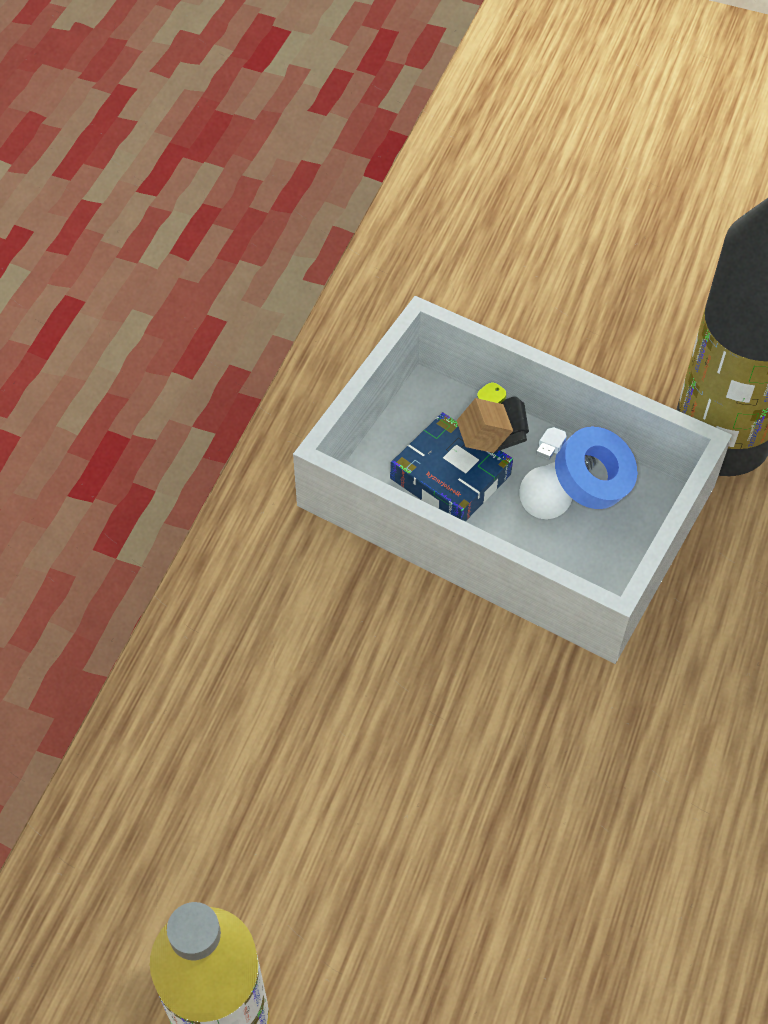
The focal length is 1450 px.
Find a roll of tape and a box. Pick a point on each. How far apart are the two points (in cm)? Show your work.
Roll of tape: pixel (612, 460), depth ≈ 120.9 cm
Box: pixel (449, 469), depth ≈ 122.5 cm
Gap in the image plane ≈ 13.6 cm
Depth gap = 122.5 − 120.9 = 1.6 cm
Distance = √(gap in the image plane² + depth gap²) = √(13.6² + 1.6²) = 13.7 cm
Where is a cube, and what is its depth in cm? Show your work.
Location: (484, 425)
Edges: (465, 446), (502, 404)
Apparent size = √((502 − 465)² + (446 − 404)²) = 56 px
Actual size ≈ 4.9 cm
Distance = focal length × actual size ÷ apparent size = 1450 × 4.9 ÷ 56 = 126.9 cm
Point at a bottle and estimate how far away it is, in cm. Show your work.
Location: (208, 969)
Edges: (150, 963), (258, 963)
Apparent size = 258 − 150 = 108 px
Actual size ≈ 6.5 cm
Distance = focal length × actual size ÷ apparent size = 1450 × 6.5 ÷ 108 = 87.3 cm
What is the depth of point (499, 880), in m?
1.055
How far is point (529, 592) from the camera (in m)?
1.142
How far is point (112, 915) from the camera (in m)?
1.039
